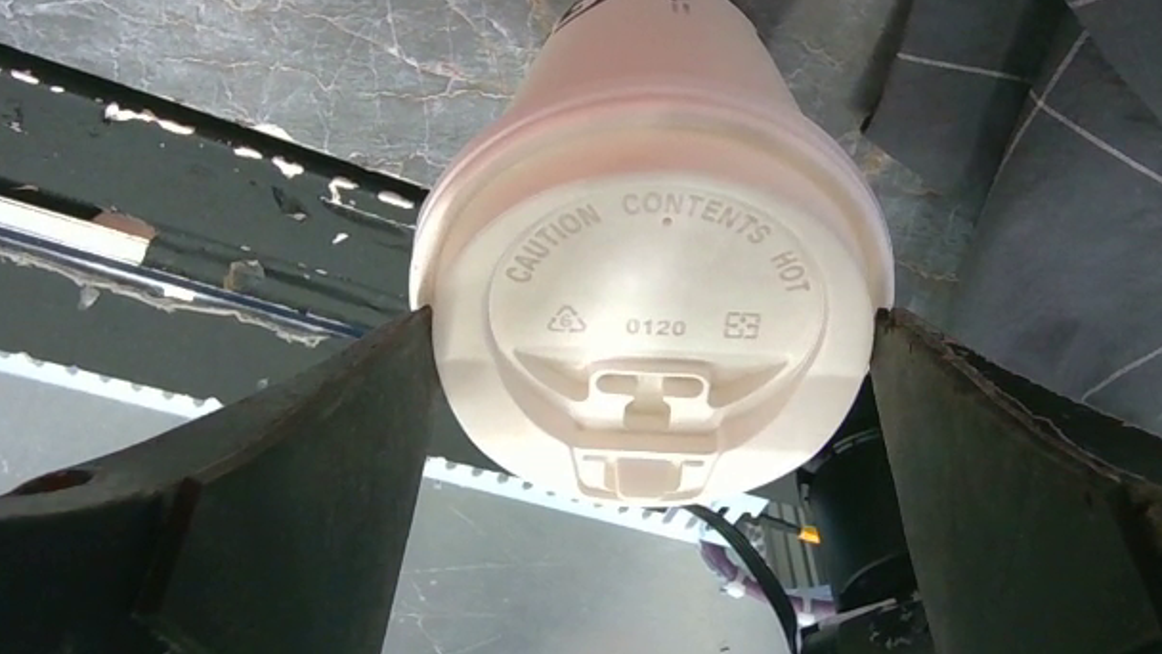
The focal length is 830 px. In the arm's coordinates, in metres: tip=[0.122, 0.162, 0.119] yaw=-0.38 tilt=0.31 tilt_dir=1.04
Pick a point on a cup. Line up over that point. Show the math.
Cup: pixel (652, 276)
Going straight down, the gripper lands at: (654, 325)
Offset right in the image ≈ -0.001 m
Offset up in the image ≈ 0.016 m
Image right, in the arm's axes = (cos(yaw), sin(yaw)) = (cos(-0.38), sin(-0.38)) = (0.929, -0.371)
Image up, in the arm's axes = (-sin(yaw), cos(yaw)) = (0.371, 0.929)
Move = offset right × image right + offset up × image up = -0.001 × (0.929, -0.371) + 0.016 × (0.371, 0.929) = (0.005, 0.015) m
New position = tip + move = (0.122, 0.162) + (0.005, 0.015) = (0.127, 0.177) m
Distance to move = √(0.005² + 0.015²) = 0.016 m
Lined up before moving (within 0.02 m)? 0.016 < 0.02, so yes
